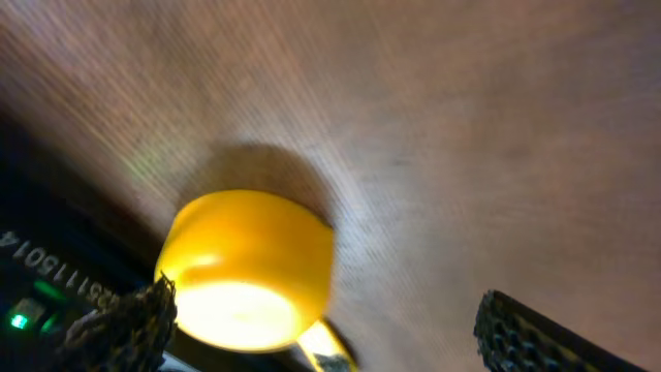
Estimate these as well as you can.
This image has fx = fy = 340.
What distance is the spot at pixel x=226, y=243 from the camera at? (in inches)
4.2 in.

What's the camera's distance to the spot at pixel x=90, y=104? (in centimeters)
10.2 cm.

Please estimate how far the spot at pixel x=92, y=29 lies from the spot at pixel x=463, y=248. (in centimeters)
14.2 cm.

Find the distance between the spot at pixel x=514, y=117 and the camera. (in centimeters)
9.8 cm.

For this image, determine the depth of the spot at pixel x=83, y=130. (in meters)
0.108 m.

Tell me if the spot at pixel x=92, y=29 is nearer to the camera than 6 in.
Yes.

